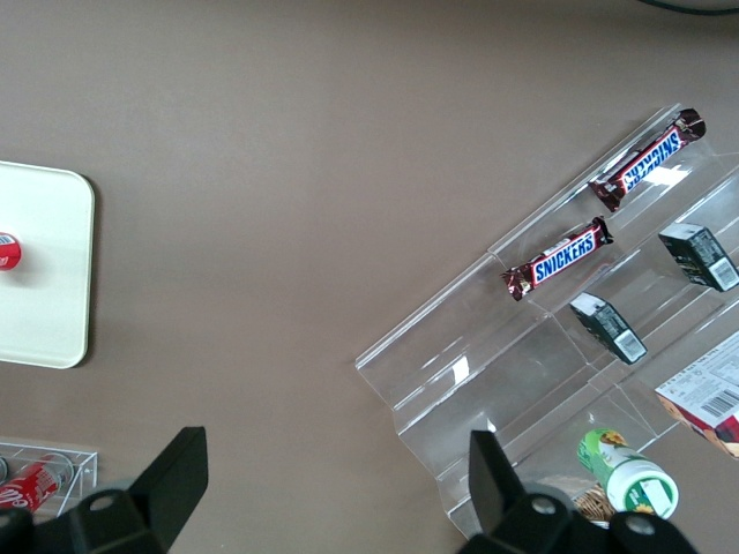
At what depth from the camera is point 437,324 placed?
605 millimetres

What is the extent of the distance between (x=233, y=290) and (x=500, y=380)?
37.7 cm

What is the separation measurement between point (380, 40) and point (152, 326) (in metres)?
0.471

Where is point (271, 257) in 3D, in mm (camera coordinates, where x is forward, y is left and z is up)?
(603, 138, 21)

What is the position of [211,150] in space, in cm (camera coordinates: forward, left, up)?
(58.6, 21.0, 15.7)

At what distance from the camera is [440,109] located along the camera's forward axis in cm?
57.5

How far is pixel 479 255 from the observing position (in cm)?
60.0

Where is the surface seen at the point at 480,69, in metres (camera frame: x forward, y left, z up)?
(0.569, -0.129, 0.252)

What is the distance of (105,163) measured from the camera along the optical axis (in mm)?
591

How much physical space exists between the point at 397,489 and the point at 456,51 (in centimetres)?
58.5

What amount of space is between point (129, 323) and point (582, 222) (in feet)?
1.992

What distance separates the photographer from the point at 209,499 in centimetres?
64.4

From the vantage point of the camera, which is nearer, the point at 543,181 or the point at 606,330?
the point at 606,330

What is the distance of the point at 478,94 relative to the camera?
57.3cm

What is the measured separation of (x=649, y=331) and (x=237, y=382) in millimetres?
550

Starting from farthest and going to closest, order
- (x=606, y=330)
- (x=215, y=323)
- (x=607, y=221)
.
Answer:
(x=215, y=323) → (x=607, y=221) → (x=606, y=330)

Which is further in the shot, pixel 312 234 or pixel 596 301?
pixel 312 234

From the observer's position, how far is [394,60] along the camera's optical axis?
56.7cm

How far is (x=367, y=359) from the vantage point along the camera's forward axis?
1.994 feet

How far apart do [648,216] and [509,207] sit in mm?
165

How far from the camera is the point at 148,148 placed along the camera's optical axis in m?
0.587

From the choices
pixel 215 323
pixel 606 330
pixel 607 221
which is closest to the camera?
pixel 606 330

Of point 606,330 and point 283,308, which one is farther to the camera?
point 283,308
